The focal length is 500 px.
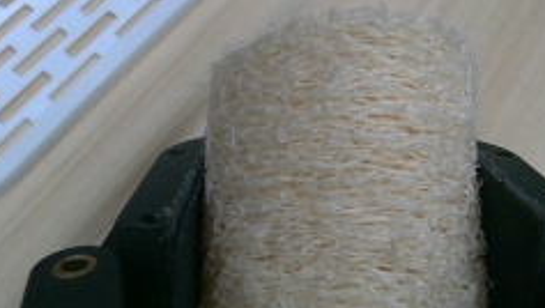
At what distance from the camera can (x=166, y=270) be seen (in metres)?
0.069

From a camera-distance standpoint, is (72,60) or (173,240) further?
(72,60)

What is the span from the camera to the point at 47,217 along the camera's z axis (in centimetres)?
15.6

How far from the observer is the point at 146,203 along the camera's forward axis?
0.075 m

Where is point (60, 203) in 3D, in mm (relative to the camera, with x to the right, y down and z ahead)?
(-66, 15, 157)

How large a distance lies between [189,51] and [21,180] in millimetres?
69

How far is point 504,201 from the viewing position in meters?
0.076

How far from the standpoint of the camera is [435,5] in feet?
0.598

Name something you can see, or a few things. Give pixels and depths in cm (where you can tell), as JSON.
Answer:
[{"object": "rack", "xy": [35, 42], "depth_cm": 17.8}, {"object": "loofah sponge", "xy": [343, 214]}]

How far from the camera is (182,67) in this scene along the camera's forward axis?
17.4 centimetres

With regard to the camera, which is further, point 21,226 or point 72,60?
point 72,60

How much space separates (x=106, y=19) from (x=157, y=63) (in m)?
0.027

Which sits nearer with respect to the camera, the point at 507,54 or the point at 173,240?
the point at 173,240

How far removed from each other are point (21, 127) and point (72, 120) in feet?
0.054

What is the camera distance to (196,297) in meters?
0.081

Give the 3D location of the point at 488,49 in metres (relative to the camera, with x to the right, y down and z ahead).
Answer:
(0.077, -0.037, 0.175)

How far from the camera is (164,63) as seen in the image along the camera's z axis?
0.175m

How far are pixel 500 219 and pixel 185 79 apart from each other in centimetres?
12.2
